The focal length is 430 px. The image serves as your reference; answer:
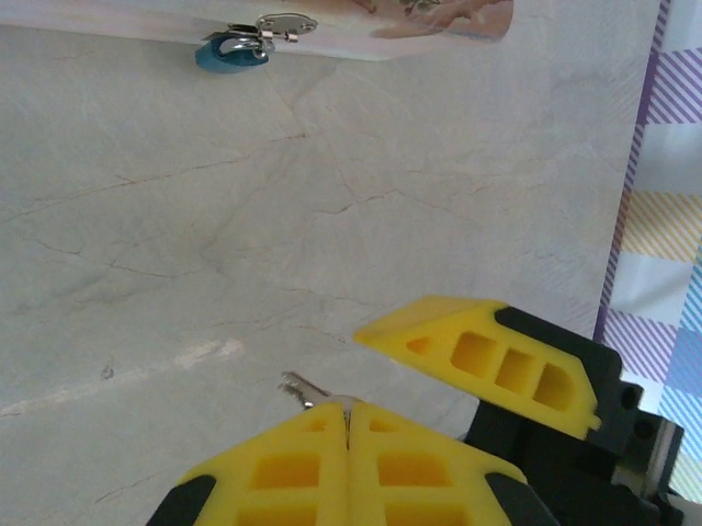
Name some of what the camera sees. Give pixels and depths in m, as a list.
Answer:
- light padlock (228, 52): 0.167 m

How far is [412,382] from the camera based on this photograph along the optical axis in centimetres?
36.2

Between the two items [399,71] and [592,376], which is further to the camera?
[399,71]

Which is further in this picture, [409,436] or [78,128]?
[78,128]

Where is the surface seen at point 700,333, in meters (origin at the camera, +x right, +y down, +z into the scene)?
(0.465, 0.091, 0.558)

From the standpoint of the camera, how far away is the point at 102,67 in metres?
0.180

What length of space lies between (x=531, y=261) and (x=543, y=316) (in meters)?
0.083

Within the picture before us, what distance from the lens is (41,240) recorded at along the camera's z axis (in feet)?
0.592

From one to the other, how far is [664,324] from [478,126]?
0.459 metres

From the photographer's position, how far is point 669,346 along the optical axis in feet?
1.923

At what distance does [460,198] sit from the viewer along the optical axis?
13.60 inches

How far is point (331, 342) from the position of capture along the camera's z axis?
0.295 meters

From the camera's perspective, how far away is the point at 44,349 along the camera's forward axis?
7.50 inches

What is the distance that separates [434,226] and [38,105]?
254 millimetres

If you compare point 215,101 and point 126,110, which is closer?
point 126,110

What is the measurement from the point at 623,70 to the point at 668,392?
436 mm

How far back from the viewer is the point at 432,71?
296 mm

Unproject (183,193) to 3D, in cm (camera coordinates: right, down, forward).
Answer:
(-8.0, -3.5, 21.2)
